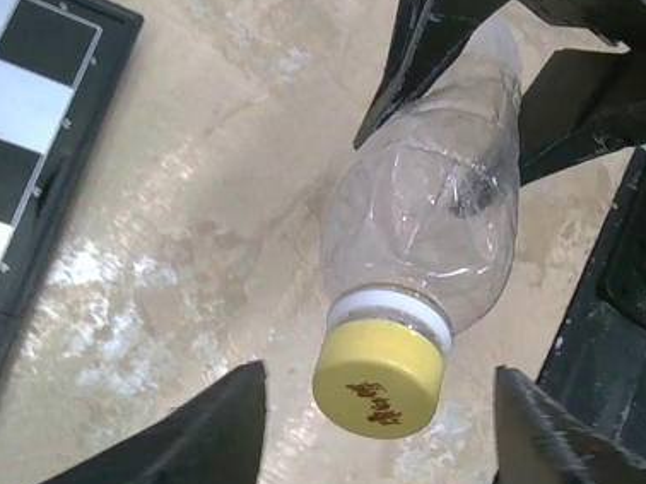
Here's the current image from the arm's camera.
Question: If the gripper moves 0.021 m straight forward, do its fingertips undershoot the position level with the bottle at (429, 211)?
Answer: Yes

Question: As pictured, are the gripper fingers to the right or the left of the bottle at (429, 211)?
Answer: Left

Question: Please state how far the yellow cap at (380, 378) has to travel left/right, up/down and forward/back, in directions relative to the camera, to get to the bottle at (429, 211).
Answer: Right by 0.012 m / up by 0.039 m / forward by 0.025 m

